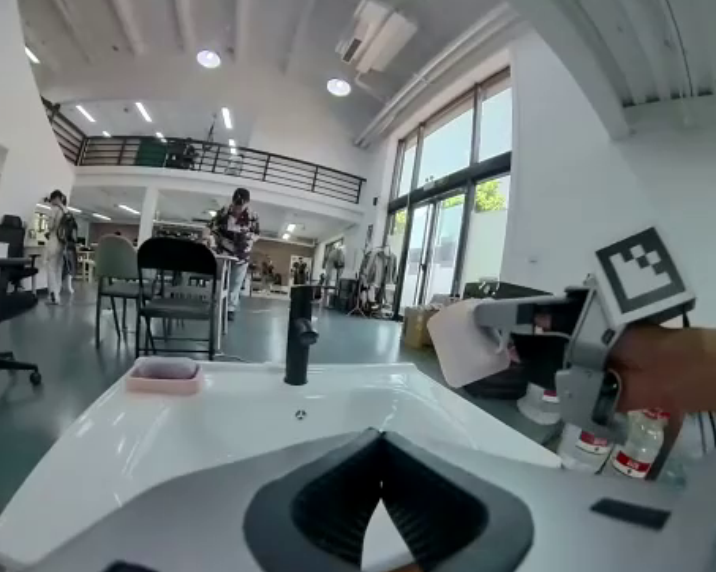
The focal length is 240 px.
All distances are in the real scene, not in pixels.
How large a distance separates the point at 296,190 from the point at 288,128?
169.8cm

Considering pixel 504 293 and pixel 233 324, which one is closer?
pixel 504 293

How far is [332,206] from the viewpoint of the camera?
19.588 ft

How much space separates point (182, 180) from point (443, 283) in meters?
5.752

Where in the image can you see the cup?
(462,343)

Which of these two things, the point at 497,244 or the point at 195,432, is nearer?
the point at 195,432

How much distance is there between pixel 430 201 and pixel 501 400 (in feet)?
11.877

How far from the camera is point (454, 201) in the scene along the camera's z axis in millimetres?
3629

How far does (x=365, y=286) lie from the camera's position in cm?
481.3

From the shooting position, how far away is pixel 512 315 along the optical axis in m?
0.192

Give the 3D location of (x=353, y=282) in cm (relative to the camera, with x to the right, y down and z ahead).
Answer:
(-10.8, -9.2, 533.8)

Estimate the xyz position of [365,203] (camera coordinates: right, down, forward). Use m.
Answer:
(0.185, -2.133, 6.051)

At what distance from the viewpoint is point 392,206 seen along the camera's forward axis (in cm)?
529.5

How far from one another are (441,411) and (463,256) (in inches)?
130.18

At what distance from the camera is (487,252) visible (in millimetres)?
2927

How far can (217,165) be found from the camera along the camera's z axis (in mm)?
5027

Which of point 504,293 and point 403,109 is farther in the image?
point 403,109

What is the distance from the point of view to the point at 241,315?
325.3cm
